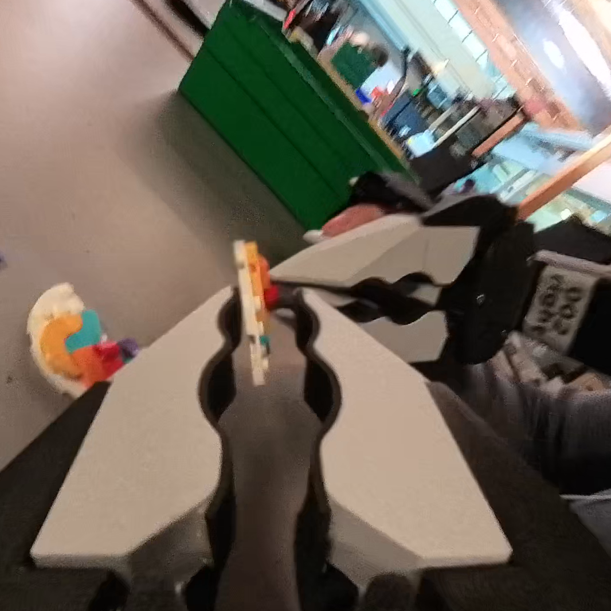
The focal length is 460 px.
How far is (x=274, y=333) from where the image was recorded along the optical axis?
0.301m

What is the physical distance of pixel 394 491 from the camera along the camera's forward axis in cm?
7.2

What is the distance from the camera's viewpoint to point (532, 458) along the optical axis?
1.262 feet

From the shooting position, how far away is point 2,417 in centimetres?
13.2

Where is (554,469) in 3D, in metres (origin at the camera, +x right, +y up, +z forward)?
(0.201, -0.137, 0.380)

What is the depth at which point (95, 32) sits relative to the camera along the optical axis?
405mm

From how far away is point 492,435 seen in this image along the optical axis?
8.4 centimetres

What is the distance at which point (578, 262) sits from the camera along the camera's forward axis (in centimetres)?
24.3

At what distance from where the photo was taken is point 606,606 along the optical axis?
0.058m

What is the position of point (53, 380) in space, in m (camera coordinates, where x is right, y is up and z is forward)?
(-0.087, -0.027, 0.152)

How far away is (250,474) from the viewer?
20.0 centimetres
